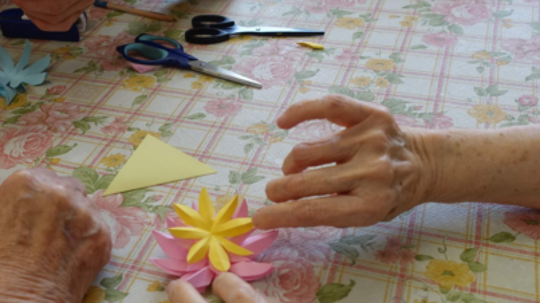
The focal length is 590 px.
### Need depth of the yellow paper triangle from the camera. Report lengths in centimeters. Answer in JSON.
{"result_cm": 55.9}

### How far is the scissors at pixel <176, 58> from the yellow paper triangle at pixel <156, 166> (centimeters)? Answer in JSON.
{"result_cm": 18.5}

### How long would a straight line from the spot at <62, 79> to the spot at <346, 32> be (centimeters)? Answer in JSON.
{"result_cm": 33.9}

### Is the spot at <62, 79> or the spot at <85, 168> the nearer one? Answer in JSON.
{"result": "spot at <85, 168>"}

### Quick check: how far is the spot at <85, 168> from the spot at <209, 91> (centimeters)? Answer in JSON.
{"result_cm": 16.9}

